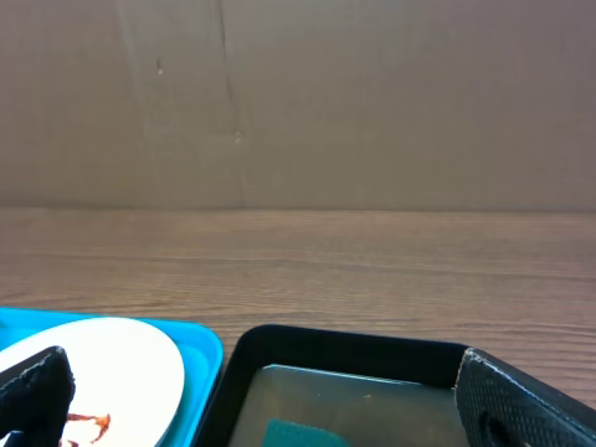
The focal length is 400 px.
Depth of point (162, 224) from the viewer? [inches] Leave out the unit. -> 24.5
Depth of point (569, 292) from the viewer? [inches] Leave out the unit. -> 17.0
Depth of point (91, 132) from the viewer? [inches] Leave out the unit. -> 24.6
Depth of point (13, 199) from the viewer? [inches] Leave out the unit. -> 28.1
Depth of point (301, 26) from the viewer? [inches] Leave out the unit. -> 20.6
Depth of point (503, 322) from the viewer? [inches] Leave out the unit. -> 15.4
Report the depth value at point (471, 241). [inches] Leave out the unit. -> 21.1
